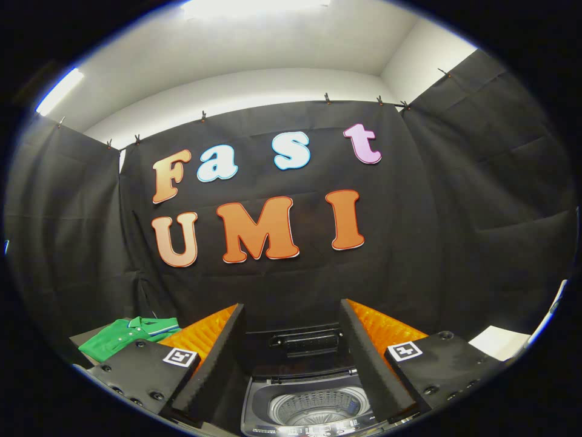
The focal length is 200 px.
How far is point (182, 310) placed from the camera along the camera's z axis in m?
0.98

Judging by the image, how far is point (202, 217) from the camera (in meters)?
0.99

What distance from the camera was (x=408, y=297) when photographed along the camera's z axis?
866mm

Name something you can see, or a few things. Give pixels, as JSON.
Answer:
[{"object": "small top-loading washing machine", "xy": [316, 407]}, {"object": "green polo shirt", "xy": [127, 334]}]

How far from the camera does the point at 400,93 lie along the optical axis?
1118 mm

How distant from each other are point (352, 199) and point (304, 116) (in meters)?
0.65

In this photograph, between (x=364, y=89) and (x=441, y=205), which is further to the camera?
(x=364, y=89)

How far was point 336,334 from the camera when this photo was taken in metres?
0.42

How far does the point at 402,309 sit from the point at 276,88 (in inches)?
72.54

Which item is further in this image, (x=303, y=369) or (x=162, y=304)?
(x=162, y=304)

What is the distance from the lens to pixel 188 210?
3.294 feet

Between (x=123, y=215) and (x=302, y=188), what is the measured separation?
122.0 cm

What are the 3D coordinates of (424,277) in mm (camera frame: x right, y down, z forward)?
(729, 360, 862)

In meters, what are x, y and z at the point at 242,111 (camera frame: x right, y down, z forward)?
(-0.319, -0.815, 1.107)

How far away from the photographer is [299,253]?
3.014ft

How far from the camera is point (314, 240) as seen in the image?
929 millimetres

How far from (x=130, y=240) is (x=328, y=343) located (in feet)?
4.39

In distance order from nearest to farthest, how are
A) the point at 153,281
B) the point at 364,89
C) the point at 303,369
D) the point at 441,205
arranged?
the point at 303,369, the point at 441,205, the point at 153,281, the point at 364,89
